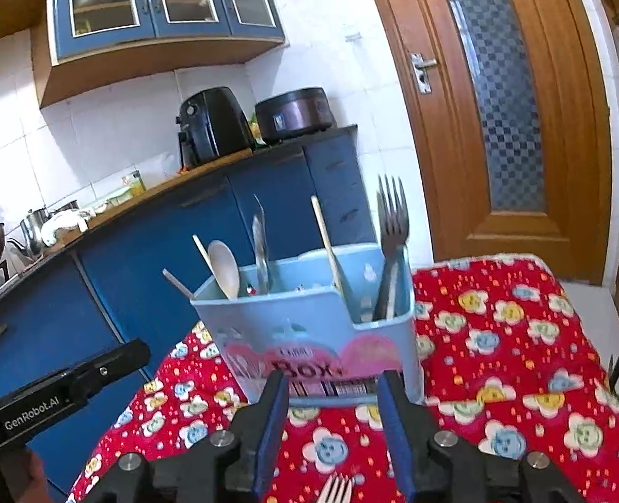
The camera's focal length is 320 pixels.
depth of the caddy at (315, 323)
I need it in metres. Tell me briefly.
Close to 0.232 m.

Which is the closer of the two, point (425, 178) or point (318, 434)? Tell me briefly.
Going with point (318, 434).

Is point (208, 133) out past 0.6 m from the camera? Return a boolean.
True

Please report the distance between the lens and point (509, 158). I need it in metres. Tell me briefly.
Looks like 1.058 m.

Range to point (353, 489)? I need it in metres. Tell me briefly.
Its depth is about 0.188 m.

Estimate the true distance between point (528, 147) and the caddy at (315, 323). I need it in metres. Tell me briefly.
I get 1.243 m.

does the camera sit more than 0.5 m from point (589, 313)
Return a boolean.
True

Point (528, 147) is how far from the camera? I need it in metres. Tell me briefly.
About 0.991 m.

